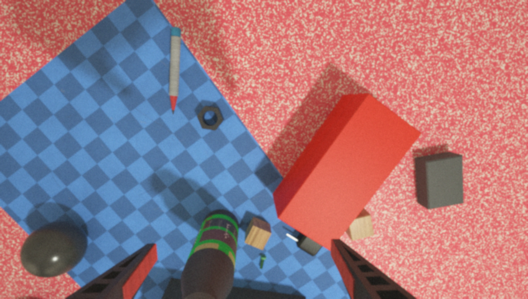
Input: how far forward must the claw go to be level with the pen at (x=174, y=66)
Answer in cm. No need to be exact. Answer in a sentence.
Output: Moving straight along its axis, the tool tip reaches the level of the pen at (x=174, y=66) after 16 centimetres.
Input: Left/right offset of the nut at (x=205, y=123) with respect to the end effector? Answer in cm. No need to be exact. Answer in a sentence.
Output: With respect to the gripper tips, the lateral displacement of the nut at (x=205, y=123) is 5 centimetres left.
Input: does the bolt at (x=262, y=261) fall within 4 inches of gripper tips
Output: No.
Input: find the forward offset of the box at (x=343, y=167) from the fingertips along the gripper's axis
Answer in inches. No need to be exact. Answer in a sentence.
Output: For the fingertips to be even with the box at (x=343, y=167), the arm must advance 4 inches.
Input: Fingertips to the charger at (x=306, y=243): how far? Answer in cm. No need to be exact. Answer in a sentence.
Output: The distance separating the charger at (x=306, y=243) from the fingertips is 20 centimetres.
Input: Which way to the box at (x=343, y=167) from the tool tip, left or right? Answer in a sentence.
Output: Compared with the jaws, the box at (x=343, y=167) is off to the right.
